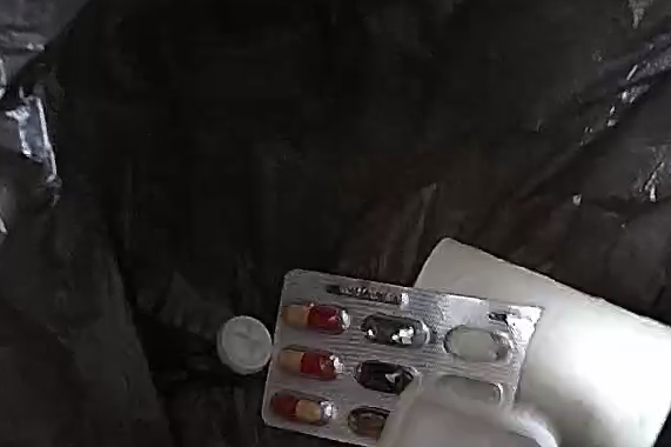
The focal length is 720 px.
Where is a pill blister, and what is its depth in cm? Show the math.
Pixel: (357, 342)
Edge pixels: (274, 348), (516, 387)
Span in the image = √((516 − 274)² + (387 − 348)²) = 245 px
Real span ≈ 8.5 cm
Distance from the camera = focal length × real span / span in the image = 720 × 8.5 / 245 = 25.0 cm
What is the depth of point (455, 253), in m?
0.256
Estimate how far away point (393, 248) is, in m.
0.266
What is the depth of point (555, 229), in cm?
26.2
